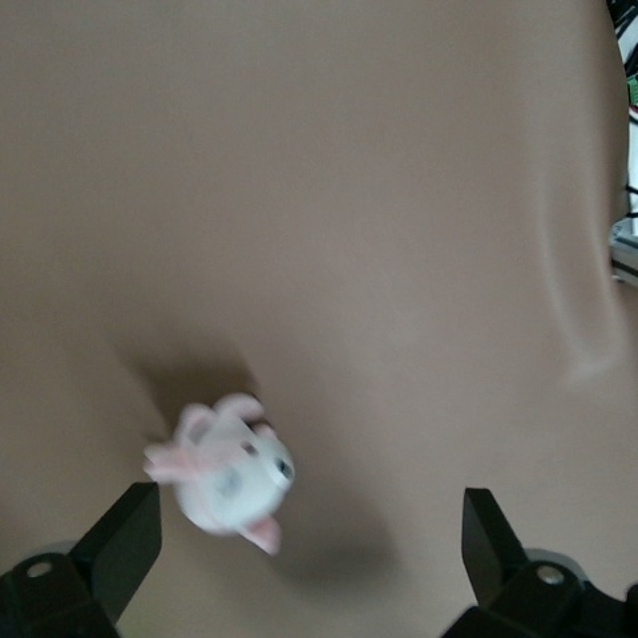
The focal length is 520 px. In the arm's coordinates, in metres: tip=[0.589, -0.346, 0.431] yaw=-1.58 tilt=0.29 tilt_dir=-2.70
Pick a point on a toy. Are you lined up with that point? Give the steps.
Toy: pixel (229, 468)
Where the gripper would land: (282, 251)
Offset right in the picture ≈ -0.065 m
Offset up in the picture ≈ -0.186 m
Picture right, in the arm's axes = (cos(yaw), sin(yaw)) = (cos(-1.58), sin(-1.58)) = (-0.009, -1.000)
Picture up, in the arm's axes = (-sin(yaw), cos(yaw)) = (1.000, -0.009)
Move = offset right · picture right + offset up · picture up = -0.065 · (-0.009, -1.000) + (-0.186) · (1.000, -0.009) = (-0.185, 0.067) m
New position = tip + move = (0.589, -0.346) + (-0.185, 0.067) = (0.404, -0.279) m
Length of the move = √((-0.185)² + 0.067²) = 0.197 m
Lined up (within 0.02 m)? 0.197 ≥ 0.02, so no
